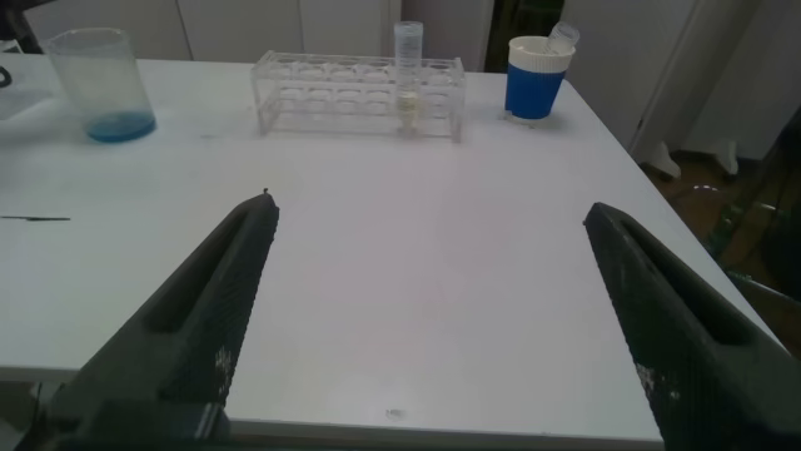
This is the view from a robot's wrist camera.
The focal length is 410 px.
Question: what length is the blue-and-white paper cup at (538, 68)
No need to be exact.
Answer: It's 0.10 m long.

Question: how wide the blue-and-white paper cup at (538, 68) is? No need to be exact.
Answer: Close to 0.06 m.

